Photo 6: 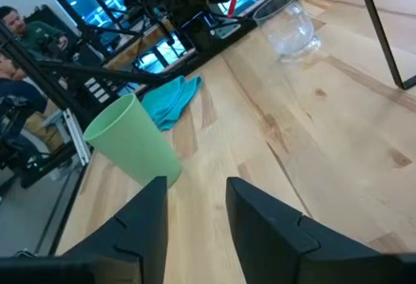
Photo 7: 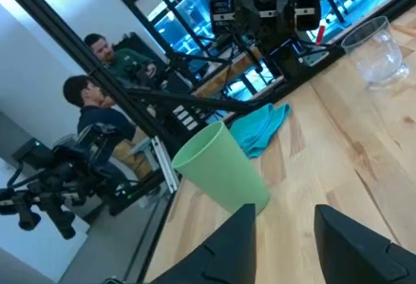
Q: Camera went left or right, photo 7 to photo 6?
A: right
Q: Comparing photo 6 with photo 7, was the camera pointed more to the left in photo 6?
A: no
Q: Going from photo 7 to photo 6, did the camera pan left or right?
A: right
